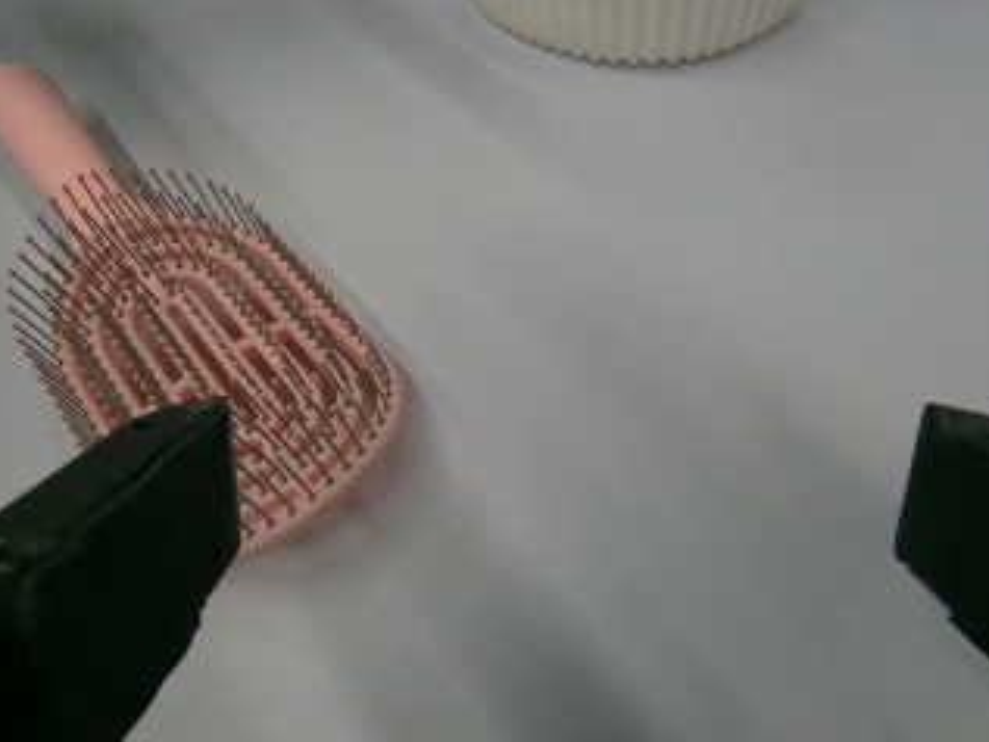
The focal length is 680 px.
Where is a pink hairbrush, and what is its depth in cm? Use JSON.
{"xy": [176, 310], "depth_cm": 18.7}
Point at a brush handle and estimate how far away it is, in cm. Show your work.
Location: (29, 116)
Endpoints: (7, 151), (68, 103)
Apparent size = sqrt((68 - 7)**2 + (151 - 103)**2) = 78 px
Real size ~ 2.5 cm
Depth = focal length * real size / apparent size = 680 * 2.5 / 78 = 21.8 cm
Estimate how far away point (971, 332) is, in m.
0.172
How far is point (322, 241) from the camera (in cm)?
21.4
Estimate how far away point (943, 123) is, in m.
0.217
